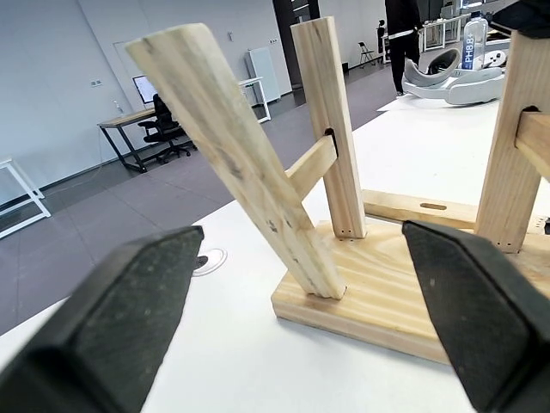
Is the point at (330, 158) in excess of 4 in from the lens?
a) Yes
b) No
-> a
camera to the point at (317, 329) distance pls
a) 9.3 in
b) 13.6 in
-> a
Estimate the distance that separates the point at (387, 373) and the point at (522, 171).
a) 10.6 in
b) 4.9 in
c) 7.2 in
d) 15.6 in
-> c
distance camera the point at (295, 336)
a) 9.2 in
b) 4.4 in
c) 19.2 in
d) 40.0 in
-> a
depth check: the point at (387, 373) beyond the point at (317, 116)?
a) No
b) Yes
-> a
Estimate depth: the point at (470, 243).
a) 2.6 in
b) 4.2 in
-> a
